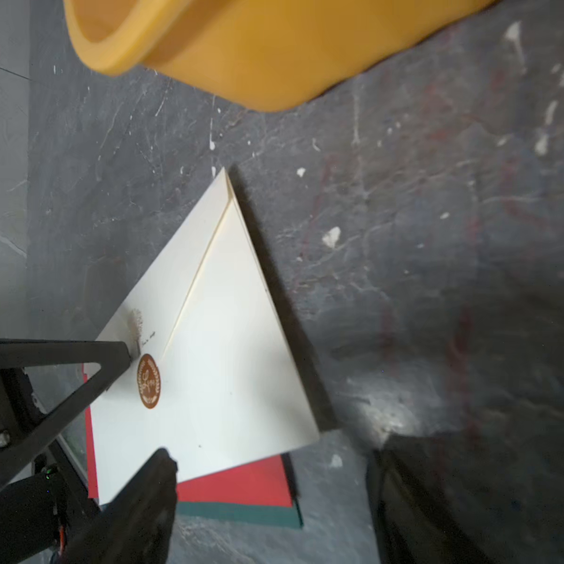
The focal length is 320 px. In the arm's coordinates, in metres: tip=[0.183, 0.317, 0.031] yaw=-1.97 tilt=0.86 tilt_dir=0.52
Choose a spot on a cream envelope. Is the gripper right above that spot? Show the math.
Cream envelope: at (195, 316)
Going straight down, the gripper lands at: (317, 440)
Offset right in the picture ~ -0.071 m
Offset up in the picture ~ 0.036 m
Picture right, in the arm's axes = (cos(yaw), sin(yaw)) = (cos(-1.97), sin(-1.97)) = (-0.389, -0.921)
Picture up, in the arm's axes = (-sin(yaw), cos(yaw)) = (0.921, -0.389)
Move = offset right * picture right + offset up * picture up = -0.071 * (-0.389, -0.921) + 0.036 * (0.921, -0.389) = (0.061, 0.051) m
Goal = tip + move = (0.183, 0.317) + (0.061, 0.051) = (0.244, 0.368) m
Length of the move = sqrt(0.061**2 + 0.051**2) = 0.080 m
Lined up (within 0.02 m)? 0.080 >= 0.02, so no
